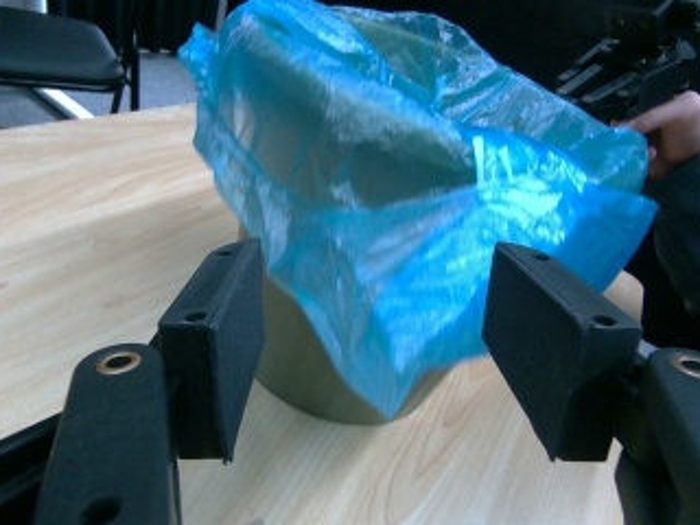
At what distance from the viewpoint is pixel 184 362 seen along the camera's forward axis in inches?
2.85

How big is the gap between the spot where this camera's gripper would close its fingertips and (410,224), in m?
0.065

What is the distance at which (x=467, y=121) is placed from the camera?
0.310 metres

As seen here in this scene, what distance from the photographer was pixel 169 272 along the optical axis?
0.360m

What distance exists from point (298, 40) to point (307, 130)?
0.171 ft

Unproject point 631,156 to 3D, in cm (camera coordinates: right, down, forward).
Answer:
(14.3, -5.4, 24.6)

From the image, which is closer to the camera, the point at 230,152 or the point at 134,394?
the point at 134,394

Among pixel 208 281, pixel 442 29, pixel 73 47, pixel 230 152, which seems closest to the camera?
pixel 208 281

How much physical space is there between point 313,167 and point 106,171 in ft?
1.093

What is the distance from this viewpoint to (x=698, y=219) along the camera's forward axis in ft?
1.392

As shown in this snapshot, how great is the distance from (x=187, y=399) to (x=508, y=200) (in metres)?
0.140

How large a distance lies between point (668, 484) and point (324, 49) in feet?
0.727

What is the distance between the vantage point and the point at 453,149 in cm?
16.8

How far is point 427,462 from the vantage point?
0.301 m

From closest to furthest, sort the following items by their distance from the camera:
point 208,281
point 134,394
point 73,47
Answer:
point 134,394 < point 208,281 < point 73,47

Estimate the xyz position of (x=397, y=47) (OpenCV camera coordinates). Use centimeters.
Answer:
(3.2, -14.8, 32.6)

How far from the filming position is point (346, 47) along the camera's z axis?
0.237m

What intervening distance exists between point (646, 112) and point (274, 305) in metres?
0.320

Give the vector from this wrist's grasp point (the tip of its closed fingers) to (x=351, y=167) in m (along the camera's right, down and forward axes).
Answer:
(-0.005, -0.043, 0.065)

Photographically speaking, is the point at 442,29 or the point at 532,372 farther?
the point at 442,29

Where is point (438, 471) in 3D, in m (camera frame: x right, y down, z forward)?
(0.055, 0.131, 0.299)

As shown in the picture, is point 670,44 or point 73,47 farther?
point 73,47

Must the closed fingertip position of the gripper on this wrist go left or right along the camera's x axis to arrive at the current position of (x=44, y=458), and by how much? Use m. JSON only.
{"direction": "left", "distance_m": 0.047}

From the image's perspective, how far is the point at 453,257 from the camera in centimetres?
17.4

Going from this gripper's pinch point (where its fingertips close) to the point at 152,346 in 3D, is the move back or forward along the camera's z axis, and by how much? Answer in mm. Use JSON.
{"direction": "back", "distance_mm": 43}

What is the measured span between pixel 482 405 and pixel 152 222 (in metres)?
0.306

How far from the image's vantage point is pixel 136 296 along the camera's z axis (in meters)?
0.330
